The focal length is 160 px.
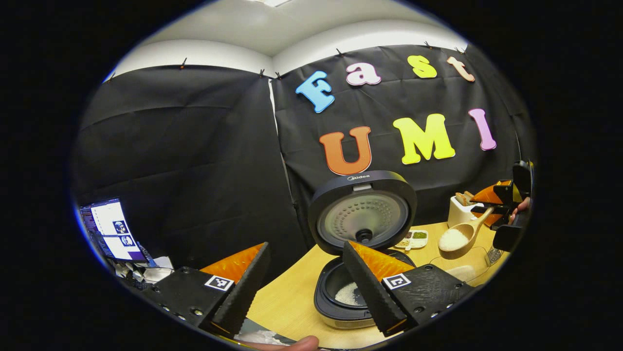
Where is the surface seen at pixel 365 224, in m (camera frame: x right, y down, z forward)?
(0.116, 0.114, 0.297)

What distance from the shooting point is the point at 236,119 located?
785mm

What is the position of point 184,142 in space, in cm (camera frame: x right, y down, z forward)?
(-60.3, -18.6, 54.5)

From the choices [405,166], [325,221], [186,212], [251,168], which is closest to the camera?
[325,221]

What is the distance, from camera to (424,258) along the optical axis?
32.2cm

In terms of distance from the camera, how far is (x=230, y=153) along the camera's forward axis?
2.477ft

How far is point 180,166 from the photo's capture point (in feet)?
1.75

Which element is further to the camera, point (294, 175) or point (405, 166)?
point (294, 175)

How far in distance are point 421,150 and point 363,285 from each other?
0.79 meters

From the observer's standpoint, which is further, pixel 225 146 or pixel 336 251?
pixel 225 146

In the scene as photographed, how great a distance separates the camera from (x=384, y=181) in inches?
8.55

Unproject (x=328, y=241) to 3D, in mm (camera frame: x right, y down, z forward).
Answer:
(42, 164, 320)

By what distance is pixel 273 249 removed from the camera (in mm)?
873

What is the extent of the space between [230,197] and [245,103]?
664 mm

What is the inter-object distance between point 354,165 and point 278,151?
50.6 centimetres

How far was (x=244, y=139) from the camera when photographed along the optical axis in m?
0.83

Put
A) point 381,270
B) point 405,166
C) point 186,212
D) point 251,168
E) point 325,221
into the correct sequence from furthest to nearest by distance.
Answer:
point 251,168 → point 405,166 → point 186,212 → point 325,221 → point 381,270

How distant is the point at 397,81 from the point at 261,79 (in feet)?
3.14

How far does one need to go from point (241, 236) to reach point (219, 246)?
14.7 cm

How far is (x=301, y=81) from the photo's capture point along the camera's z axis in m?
0.95

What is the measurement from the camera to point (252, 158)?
863 millimetres

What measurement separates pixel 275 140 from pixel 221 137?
1.252 ft

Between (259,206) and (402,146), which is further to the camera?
(259,206)
